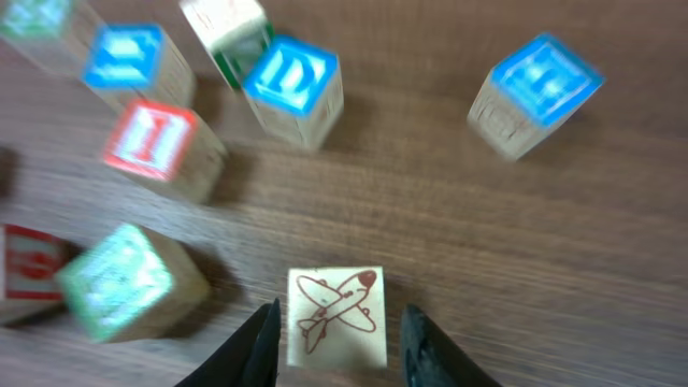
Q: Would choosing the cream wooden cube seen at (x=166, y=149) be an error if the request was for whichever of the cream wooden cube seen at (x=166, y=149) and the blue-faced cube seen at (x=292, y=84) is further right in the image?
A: yes
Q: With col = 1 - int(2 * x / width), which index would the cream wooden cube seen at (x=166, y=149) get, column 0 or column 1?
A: column 1
